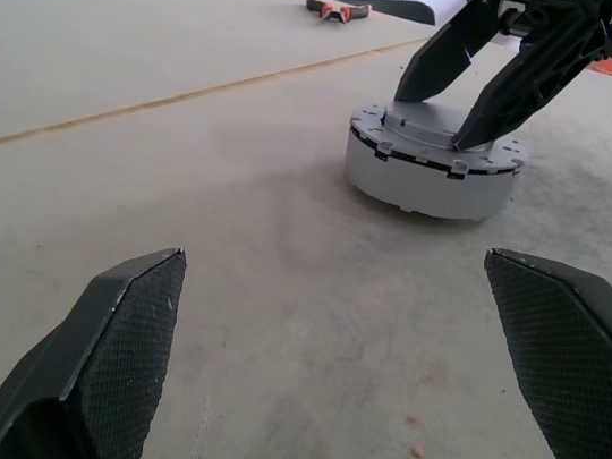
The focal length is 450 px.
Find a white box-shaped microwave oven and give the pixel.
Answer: White box-shaped microwave oven not visible
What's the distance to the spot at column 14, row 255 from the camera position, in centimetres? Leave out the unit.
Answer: 17.7
